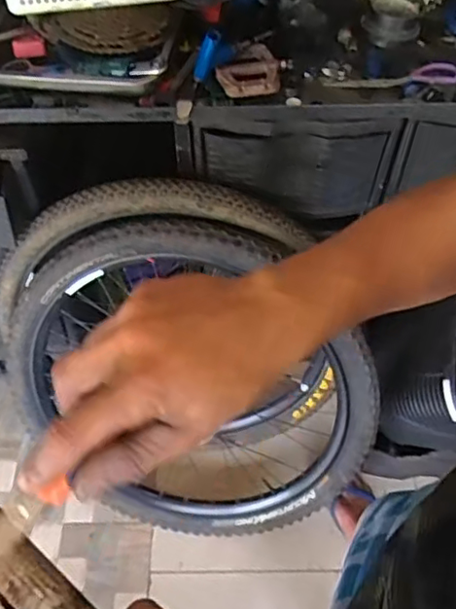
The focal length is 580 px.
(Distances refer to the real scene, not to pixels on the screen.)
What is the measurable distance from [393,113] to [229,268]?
0.371m

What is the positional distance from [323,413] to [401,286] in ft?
2.664

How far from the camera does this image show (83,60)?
799mm

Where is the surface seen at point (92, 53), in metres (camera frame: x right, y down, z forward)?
(-0.196, -0.363, 0.798)

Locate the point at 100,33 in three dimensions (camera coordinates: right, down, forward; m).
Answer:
(-0.185, -0.392, 0.794)

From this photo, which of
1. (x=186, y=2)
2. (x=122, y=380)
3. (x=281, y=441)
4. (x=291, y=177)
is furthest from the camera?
(x=281, y=441)

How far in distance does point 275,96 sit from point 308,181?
0.602ft

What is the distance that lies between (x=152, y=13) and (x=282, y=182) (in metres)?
0.355

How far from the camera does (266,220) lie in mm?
996

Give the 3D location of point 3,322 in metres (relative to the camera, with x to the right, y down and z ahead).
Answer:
(-0.452, 0.030, 1.196)

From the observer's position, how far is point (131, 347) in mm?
314

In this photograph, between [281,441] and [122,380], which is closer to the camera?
[122,380]

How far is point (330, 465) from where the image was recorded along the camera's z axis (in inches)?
46.98

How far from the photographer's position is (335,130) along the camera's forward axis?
0.897 metres

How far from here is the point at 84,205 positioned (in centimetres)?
100.1

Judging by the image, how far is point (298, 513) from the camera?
126.4 cm

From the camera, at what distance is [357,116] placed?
0.868m

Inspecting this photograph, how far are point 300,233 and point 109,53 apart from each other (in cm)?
44.4

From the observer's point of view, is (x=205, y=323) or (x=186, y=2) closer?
(x=205, y=323)

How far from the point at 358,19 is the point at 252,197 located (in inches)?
14.33

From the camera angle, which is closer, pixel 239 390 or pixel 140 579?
pixel 239 390

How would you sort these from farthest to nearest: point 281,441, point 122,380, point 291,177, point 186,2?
1. point 281,441
2. point 291,177
3. point 186,2
4. point 122,380

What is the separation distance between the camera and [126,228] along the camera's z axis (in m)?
0.999
